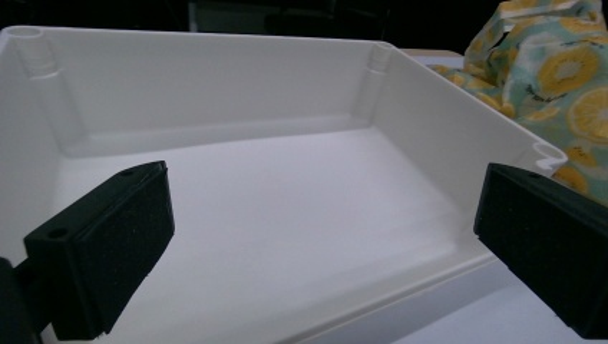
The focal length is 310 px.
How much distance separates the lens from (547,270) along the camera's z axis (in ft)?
0.24

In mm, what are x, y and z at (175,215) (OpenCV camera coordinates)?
(-85, 29, 206)

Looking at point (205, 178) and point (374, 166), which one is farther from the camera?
point (374, 166)

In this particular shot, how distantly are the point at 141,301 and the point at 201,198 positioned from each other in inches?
3.11

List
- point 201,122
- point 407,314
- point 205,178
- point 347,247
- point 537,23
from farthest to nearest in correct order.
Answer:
1. point 537,23
2. point 201,122
3. point 205,178
4. point 347,247
5. point 407,314

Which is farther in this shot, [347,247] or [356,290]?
[347,247]

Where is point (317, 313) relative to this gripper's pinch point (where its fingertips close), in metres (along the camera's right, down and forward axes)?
(-0.002, 0.076, 0.059)

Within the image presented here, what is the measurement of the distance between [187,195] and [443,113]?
21.4 centimetres

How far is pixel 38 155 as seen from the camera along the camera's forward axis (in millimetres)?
191

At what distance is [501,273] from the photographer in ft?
0.72

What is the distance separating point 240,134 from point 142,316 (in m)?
0.17

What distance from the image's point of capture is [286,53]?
0.894 ft

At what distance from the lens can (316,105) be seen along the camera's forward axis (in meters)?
0.32

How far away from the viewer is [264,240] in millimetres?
205

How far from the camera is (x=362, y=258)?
0.674 ft

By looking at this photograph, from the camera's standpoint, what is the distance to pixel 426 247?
221 mm

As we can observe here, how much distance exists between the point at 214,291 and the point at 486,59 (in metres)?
0.43

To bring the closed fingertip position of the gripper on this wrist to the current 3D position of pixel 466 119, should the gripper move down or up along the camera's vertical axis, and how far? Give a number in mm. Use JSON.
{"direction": "up", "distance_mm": 43}

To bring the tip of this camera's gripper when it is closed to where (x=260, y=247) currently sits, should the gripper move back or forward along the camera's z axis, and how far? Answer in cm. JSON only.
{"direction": "forward", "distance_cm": 8.9}

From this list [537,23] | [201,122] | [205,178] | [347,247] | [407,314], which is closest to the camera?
[407,314]

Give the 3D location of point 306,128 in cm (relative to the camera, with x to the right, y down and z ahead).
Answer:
(0.2, -4.4, 31.6)

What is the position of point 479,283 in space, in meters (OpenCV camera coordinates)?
(0.118, 0.075, 0.209)

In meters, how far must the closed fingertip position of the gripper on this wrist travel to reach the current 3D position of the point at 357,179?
0.16

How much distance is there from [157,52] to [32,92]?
0.08 m

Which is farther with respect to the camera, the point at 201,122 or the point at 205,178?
the point at 201,122

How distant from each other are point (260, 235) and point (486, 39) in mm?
398

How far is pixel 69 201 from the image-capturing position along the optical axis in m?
0.20
